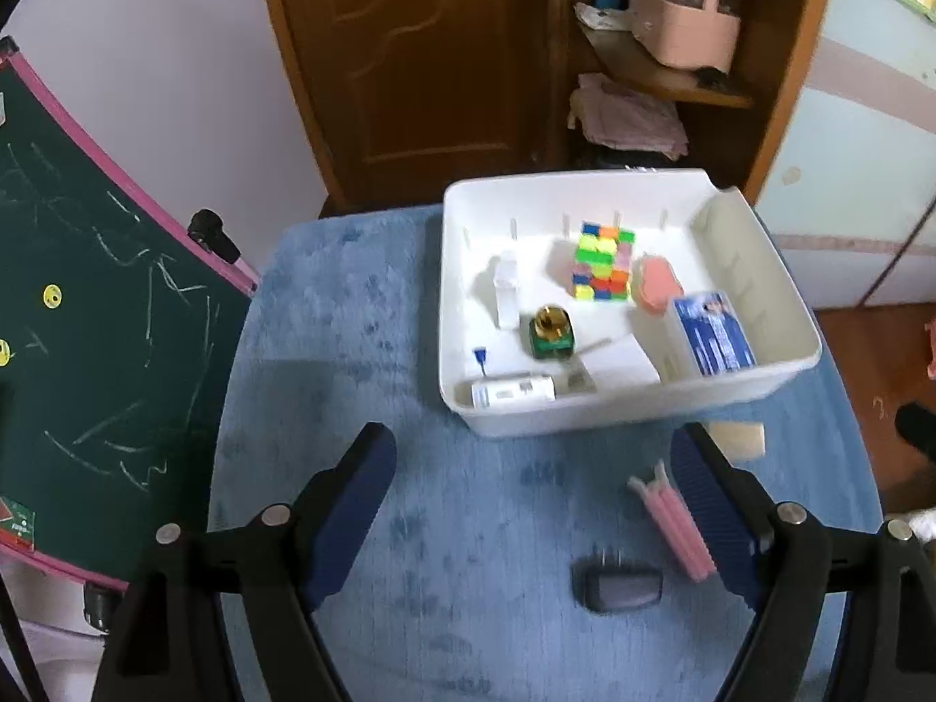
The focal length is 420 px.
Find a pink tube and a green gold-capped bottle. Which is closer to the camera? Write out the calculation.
Pink tube: pixel (677, 525), depth ≈ 27.8 cm
Green gold-capped bottle: pixel (552, 333), depth ≈ 35.6 cm
Depths: 27.8 < 35.6
Closer: pink tube
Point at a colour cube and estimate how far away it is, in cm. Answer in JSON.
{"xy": [601, 263], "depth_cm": 38.0}
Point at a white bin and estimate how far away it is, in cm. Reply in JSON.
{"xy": [623, 411], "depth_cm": 31.2}
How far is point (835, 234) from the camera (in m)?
0.913
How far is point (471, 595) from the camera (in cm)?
26.6
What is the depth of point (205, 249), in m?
0.482
